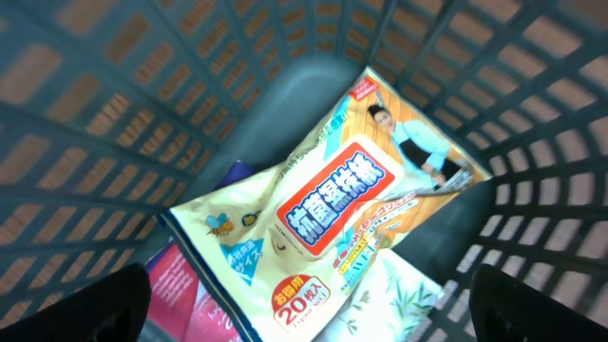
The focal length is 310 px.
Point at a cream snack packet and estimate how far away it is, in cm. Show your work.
Location: (283, 236)
Endpoints: (212, 294), (438, 131)
Apparent size = √((438 - 212)² + (294 - 131)²) = 279 px
Actual size ≈ 20.9 cm
Distance from the camera = focal length · actual size / apparent size = 310 · 20.9 / 279 = 23.2 cm
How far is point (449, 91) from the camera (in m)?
0.240
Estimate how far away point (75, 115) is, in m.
0.145
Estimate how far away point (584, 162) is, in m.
0.189
